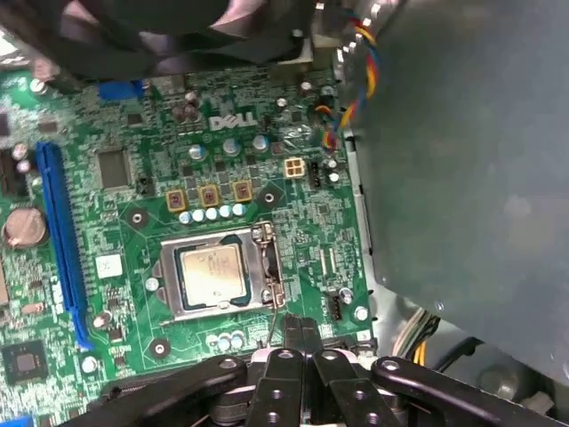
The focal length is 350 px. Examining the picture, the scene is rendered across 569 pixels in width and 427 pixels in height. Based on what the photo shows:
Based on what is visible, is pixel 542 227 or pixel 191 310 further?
pixel 191 310

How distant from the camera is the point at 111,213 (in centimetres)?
19.7

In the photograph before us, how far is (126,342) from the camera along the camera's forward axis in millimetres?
199

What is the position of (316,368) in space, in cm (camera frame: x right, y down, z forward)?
(1.0, 4.6, 11.0)

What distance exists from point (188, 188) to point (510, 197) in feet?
0.512

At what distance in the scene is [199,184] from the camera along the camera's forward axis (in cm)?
20.1

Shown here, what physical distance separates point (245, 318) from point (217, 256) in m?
0.040

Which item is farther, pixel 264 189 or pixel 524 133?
pixel 264 189

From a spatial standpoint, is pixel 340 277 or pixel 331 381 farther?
pixel 340 277

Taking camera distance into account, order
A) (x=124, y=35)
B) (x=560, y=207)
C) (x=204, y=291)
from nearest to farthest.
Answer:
(x=560, y=207) → (x=124, y=35) → (x=204, y=291)

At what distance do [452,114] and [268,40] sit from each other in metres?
0.076

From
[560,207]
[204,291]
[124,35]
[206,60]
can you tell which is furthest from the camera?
[204,291]

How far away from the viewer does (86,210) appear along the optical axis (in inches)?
7.69

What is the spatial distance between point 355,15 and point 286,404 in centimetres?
13.2

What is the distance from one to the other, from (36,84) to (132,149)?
6.1 cm

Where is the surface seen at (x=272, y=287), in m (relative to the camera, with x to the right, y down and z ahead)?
(-0.006, 0.039, 0.204)

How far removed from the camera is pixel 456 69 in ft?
0.365

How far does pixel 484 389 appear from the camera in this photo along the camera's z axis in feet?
0.767

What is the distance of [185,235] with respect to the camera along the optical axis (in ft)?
0.658

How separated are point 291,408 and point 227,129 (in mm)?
158

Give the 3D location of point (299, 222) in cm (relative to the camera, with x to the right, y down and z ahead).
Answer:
(1.0, 0.2, 20.7)

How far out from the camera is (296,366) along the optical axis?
107 mm

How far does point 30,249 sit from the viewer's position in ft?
0.632
